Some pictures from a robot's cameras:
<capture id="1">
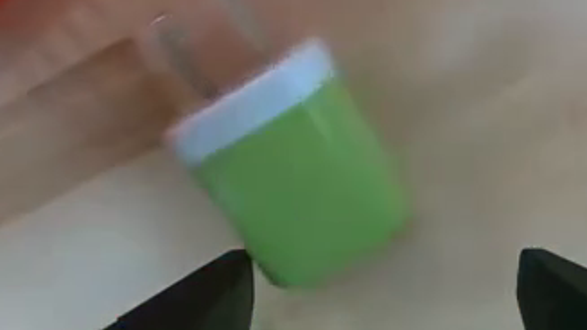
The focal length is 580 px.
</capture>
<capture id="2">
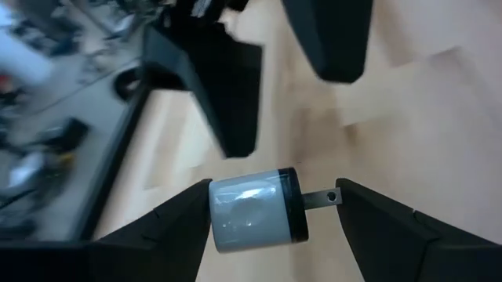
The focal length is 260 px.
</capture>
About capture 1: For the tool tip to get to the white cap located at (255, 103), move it 2 cm left, 3 cm up and 0 cm back.
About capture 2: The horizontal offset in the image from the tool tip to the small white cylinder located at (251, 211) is 1 cm left.
